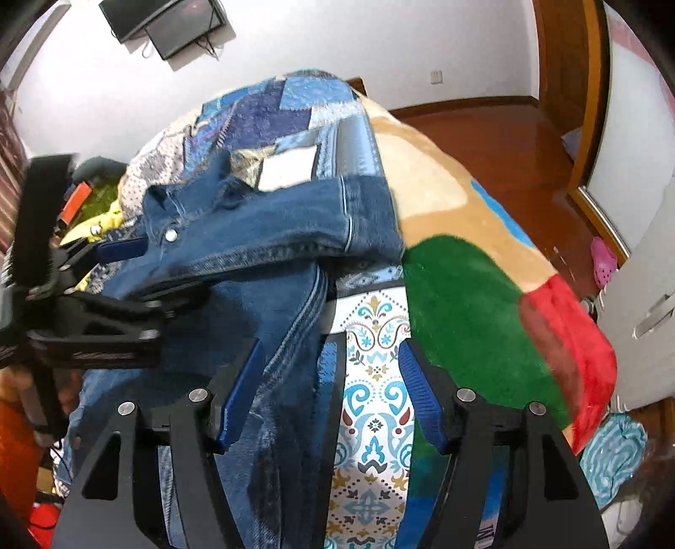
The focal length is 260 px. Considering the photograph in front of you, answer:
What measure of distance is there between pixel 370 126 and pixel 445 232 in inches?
9.80

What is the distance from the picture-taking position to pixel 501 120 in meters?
1.169

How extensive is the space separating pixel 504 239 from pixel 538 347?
115 mm

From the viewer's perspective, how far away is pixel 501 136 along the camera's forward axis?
1.084m

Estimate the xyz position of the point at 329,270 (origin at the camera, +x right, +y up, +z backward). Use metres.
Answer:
(0.001, 0.008, -0.209)

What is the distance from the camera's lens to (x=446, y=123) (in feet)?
4.160

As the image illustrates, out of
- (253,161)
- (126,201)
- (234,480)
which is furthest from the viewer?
(126,201)

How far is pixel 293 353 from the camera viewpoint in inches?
6.40

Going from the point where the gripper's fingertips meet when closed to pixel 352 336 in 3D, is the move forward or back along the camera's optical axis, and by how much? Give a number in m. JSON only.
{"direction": "forward", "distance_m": 0.047}

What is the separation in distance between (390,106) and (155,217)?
5.181ft

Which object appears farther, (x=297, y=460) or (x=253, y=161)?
(x=253, y=161)

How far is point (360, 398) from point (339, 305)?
0.237 feet

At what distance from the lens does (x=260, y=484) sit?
0.098 m

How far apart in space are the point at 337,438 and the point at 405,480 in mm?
48

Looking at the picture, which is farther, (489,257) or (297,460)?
(489,257)

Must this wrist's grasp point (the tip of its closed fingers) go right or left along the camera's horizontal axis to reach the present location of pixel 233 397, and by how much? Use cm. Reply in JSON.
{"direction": "left", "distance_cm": 3.1}

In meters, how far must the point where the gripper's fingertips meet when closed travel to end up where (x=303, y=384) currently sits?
0.044

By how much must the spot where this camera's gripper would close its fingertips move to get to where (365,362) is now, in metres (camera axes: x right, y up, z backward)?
(0.022, -0.017, -0.034)

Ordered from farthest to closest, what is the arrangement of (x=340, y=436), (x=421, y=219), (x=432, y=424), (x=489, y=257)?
(x=421, y=219) > (x=489, y=257) > (x=340, y=436) > (x=432, y=424)

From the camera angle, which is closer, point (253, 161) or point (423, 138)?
point (423, 138)

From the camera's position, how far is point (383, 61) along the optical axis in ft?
3.631

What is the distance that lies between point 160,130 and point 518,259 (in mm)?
1901

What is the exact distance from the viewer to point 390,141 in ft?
0.995

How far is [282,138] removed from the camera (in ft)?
1.577

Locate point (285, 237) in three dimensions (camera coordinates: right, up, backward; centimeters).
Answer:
(-2.9, 2.8, -17.4)

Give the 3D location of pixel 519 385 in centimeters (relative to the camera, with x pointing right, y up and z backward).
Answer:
(11.6, -6.4, -11.8)

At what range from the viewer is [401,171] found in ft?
0.847
